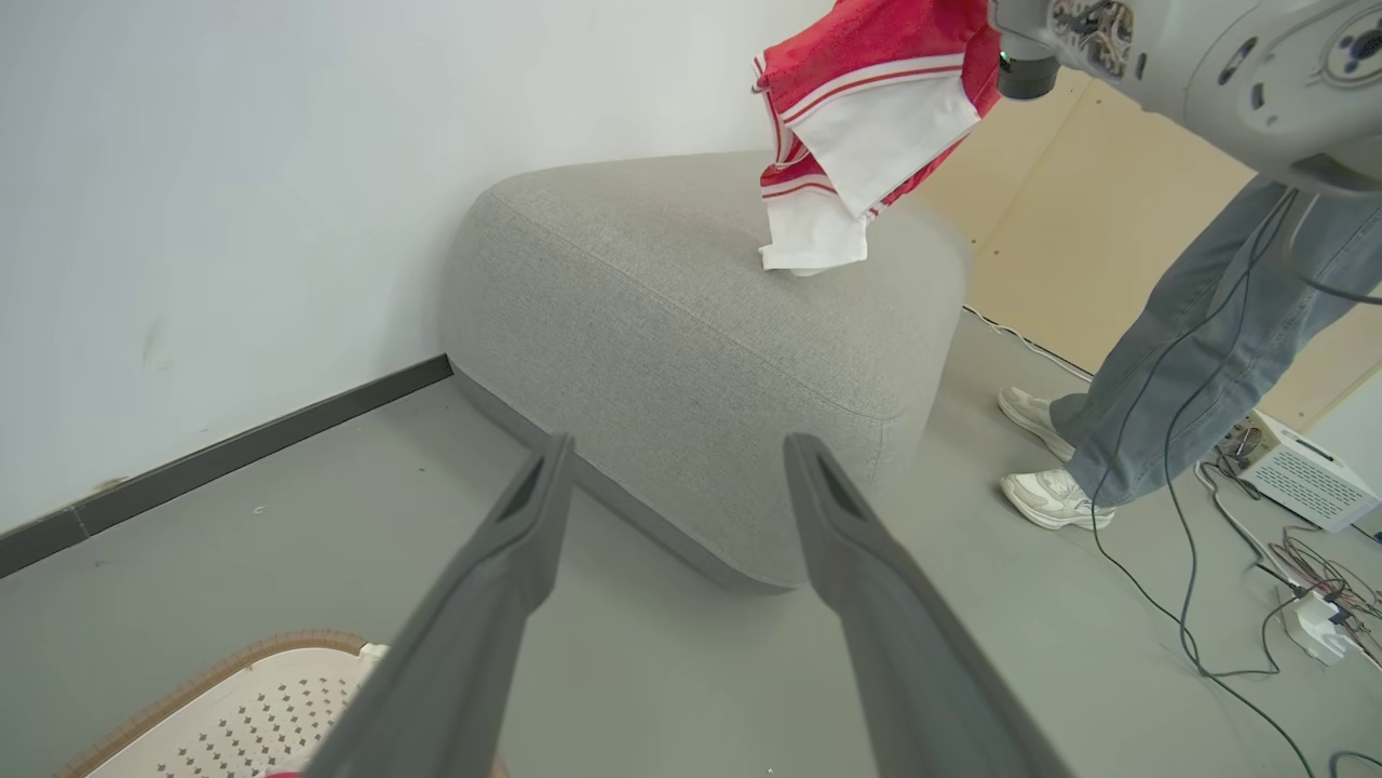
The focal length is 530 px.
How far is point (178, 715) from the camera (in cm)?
29.9
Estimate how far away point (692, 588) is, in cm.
65.6
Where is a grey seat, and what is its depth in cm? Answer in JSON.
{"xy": [631, 341], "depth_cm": 51.9}
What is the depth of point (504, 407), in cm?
66.9
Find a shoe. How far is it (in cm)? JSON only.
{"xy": [1048, 498], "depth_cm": 98.3}
